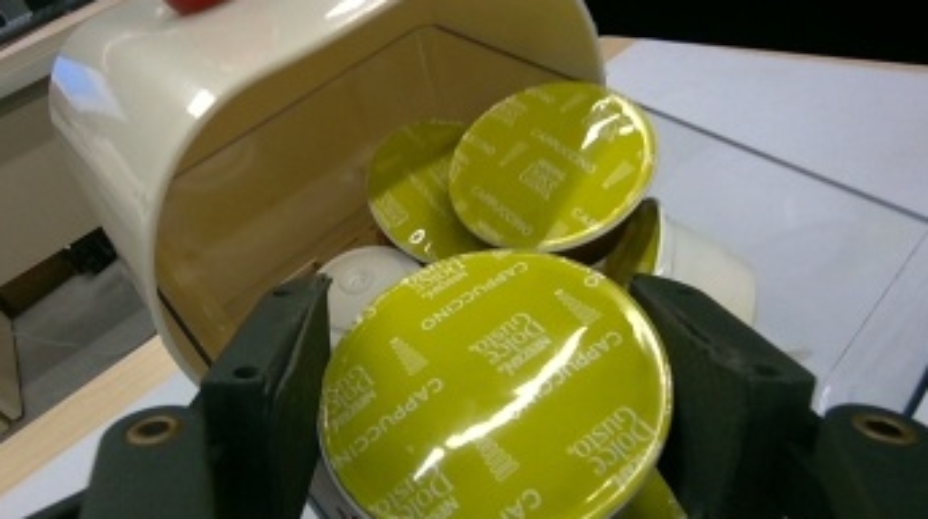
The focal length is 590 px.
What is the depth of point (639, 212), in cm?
14.7
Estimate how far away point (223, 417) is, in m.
0.07
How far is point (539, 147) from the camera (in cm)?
15.1
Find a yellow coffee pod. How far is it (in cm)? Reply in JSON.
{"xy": [499, 390], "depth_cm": 7.8}
